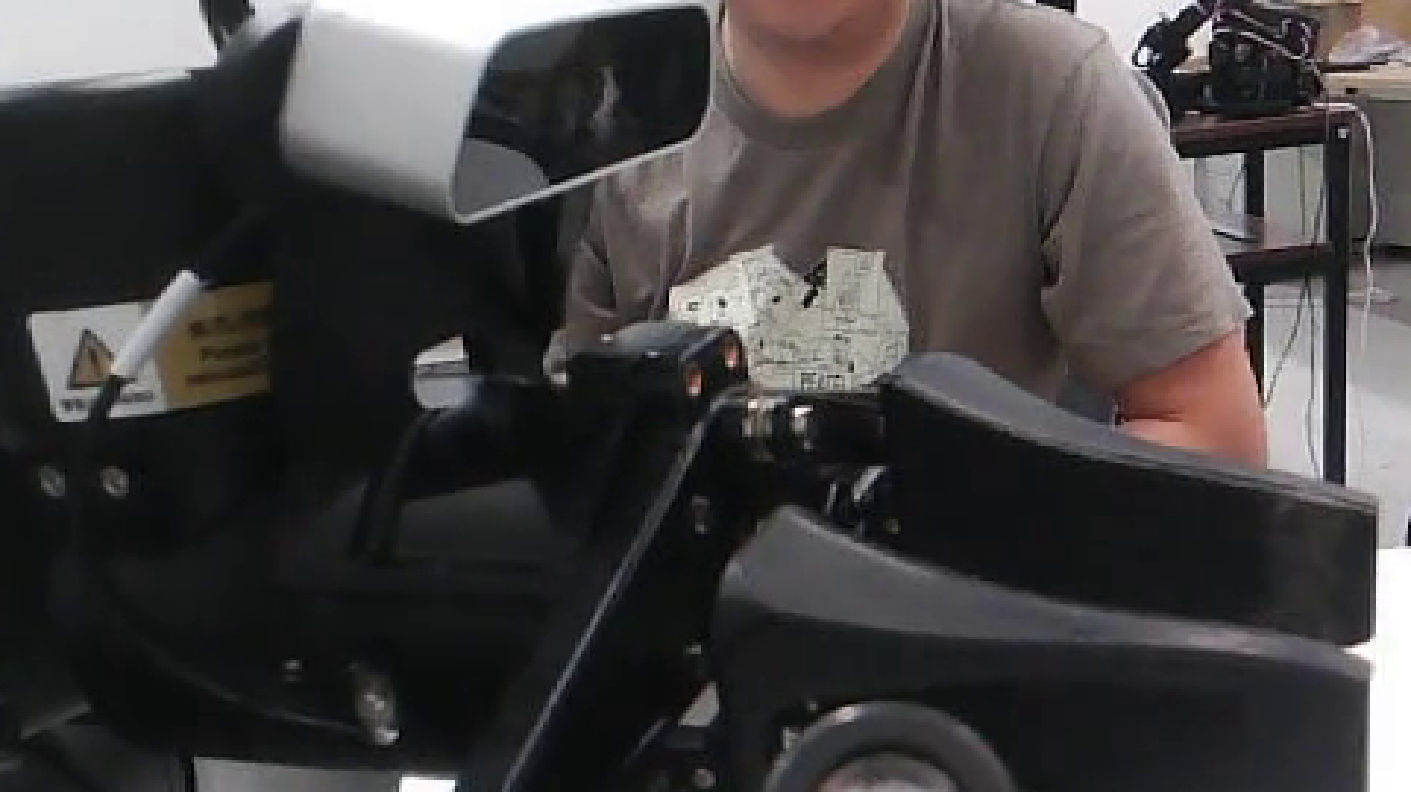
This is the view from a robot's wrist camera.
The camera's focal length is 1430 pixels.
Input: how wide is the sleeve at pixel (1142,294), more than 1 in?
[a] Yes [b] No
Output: [a] Yes
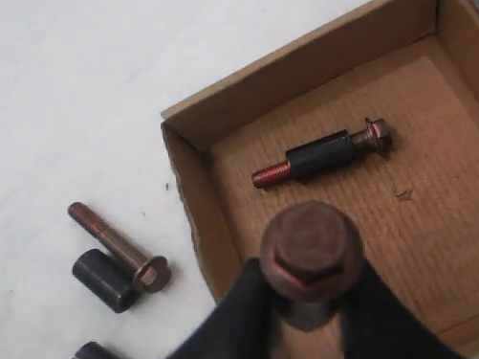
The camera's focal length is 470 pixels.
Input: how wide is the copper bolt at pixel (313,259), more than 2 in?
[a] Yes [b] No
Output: [b] No
